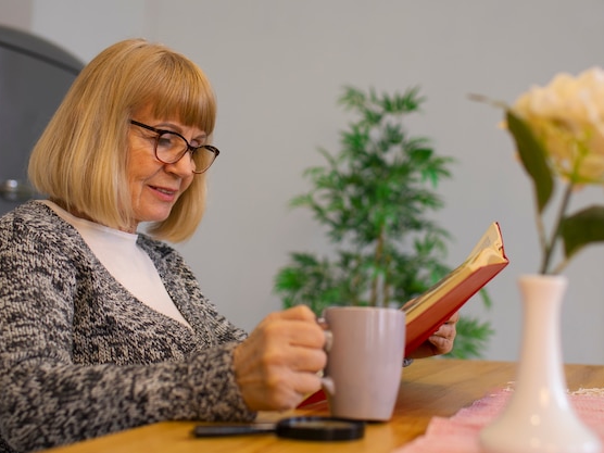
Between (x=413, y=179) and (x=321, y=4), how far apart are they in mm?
1125

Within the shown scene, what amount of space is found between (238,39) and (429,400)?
3.09 m

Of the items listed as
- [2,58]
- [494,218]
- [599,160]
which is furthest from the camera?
[494,218]

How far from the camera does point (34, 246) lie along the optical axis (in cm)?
111

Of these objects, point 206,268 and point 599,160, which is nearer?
point 599,160

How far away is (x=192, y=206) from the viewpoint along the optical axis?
1.63 metres

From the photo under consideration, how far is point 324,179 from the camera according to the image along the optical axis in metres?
3.23

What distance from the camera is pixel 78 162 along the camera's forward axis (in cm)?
129

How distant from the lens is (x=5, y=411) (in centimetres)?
89

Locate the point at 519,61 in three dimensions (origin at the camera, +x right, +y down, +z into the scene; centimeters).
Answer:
(93, -71, 346)

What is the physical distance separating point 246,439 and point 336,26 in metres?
3.21

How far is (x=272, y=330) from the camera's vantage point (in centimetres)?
84

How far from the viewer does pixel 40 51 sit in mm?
2968

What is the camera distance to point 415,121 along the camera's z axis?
356 cm

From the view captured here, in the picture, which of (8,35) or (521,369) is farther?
(8,35)

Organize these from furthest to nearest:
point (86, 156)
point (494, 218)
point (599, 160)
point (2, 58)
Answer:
point (494, 218)
point (2, 58)
point (86, 156)
point (599, 160)

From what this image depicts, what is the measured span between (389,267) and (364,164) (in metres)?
0.42

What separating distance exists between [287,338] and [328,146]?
114 inches

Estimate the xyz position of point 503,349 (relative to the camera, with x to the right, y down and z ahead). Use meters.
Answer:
(0.85, 0.52, 3.41)

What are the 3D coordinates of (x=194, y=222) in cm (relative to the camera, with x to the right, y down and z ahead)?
(-22, -1, 166)

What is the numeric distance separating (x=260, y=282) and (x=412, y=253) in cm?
75

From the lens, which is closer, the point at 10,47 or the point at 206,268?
the point at 10,47

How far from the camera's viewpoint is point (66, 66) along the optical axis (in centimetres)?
309
